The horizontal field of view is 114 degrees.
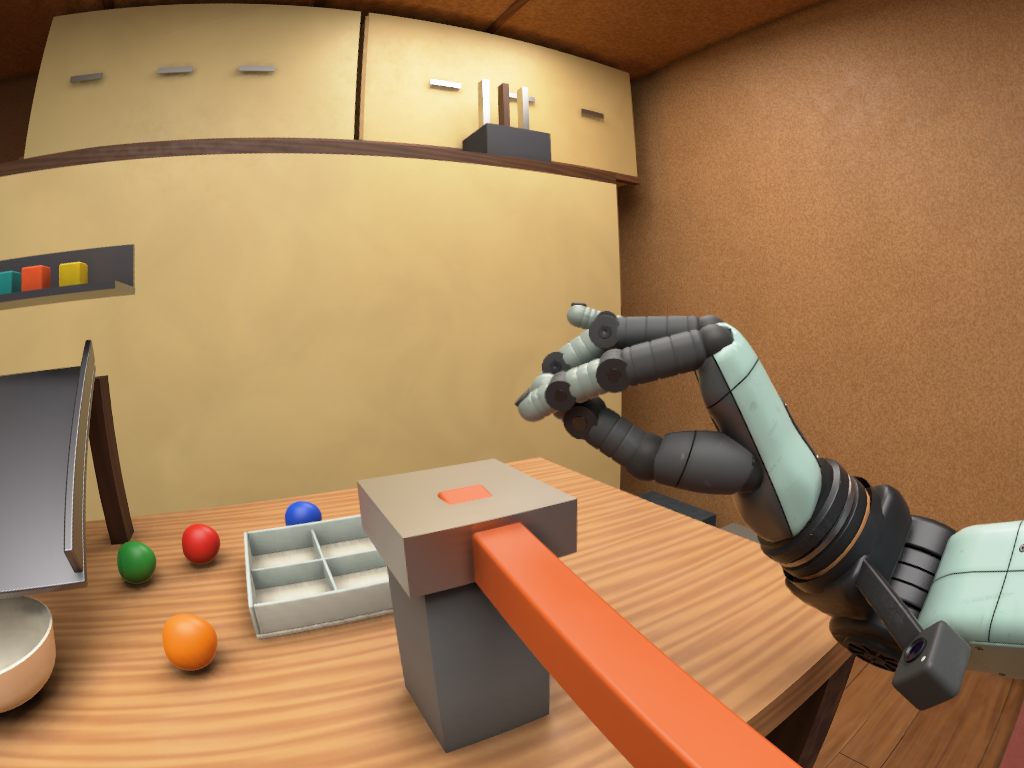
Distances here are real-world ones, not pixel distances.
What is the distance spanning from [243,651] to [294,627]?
0.05 m

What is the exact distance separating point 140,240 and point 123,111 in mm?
561

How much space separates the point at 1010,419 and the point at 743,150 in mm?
1403

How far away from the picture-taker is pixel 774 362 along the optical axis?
5.898 feet

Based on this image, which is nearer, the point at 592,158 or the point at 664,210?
the point at 592,158

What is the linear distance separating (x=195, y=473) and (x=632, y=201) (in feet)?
7.21

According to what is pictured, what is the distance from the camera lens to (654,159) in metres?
2.22

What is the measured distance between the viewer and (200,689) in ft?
0.88

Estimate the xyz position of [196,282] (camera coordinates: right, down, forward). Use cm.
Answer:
(-81.9, -26.3, 114.7)

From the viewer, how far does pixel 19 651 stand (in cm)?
23.2

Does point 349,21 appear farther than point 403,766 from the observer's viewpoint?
Yes

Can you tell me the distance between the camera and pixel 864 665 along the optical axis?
1.22 metres

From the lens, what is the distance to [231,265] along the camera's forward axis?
3.899 feet

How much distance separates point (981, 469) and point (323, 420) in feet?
6.48

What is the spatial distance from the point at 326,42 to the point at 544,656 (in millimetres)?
1907

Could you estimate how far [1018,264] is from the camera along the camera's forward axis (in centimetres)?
93.7

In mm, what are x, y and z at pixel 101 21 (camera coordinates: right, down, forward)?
(-1367, -1208, 1014)

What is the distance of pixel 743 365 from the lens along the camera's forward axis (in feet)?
0.65

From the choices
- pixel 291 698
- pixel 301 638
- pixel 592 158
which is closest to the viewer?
pixel 291 698

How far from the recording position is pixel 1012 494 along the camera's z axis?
0.99 metres

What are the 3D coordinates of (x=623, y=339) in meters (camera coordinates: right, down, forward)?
(0.052, -0.021, 0.235)

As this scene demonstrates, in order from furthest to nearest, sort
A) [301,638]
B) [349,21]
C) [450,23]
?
[450,23] → [349,21] → [301,638]

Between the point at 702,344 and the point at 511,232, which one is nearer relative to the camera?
the point at 702,344
